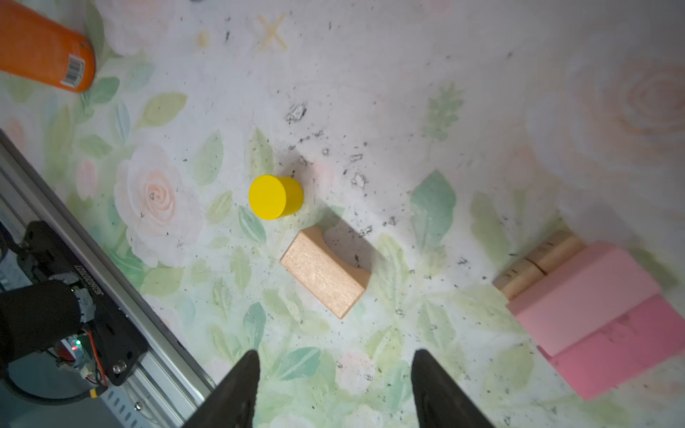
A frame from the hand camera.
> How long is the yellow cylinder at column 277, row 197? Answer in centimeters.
3.9 centimeters
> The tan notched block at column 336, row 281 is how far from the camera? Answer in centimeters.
16.4 centimeters
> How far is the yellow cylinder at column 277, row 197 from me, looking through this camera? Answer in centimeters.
16.7 centimeters
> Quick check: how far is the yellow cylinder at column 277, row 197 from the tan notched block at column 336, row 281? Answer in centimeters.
6.8 centimeters
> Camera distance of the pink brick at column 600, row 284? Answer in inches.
4.9 inches
